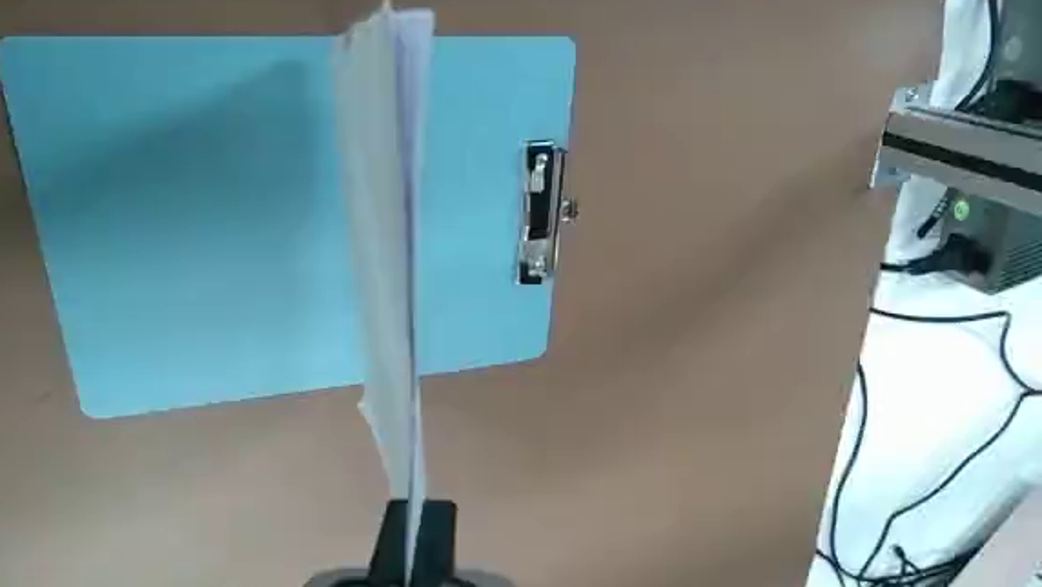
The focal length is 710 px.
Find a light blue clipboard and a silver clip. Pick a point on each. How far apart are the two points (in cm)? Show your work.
Light blue clipboard: pixel (177, 236), depth ≈ 40.3 cm
Silver clip: pixel (541, 212), depth ≈ 46.6 cm
Offset in the image plane ≈ 21.6 cm
Depth offset = 46.6 - 40.3 = 6.3 cm
Distance = √(offset in the image plane² + depth offset²) = √(21.6² + 6.3²) = 22.5 cm
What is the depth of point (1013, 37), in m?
0.52
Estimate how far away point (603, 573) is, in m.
0.66
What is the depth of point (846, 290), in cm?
59.5
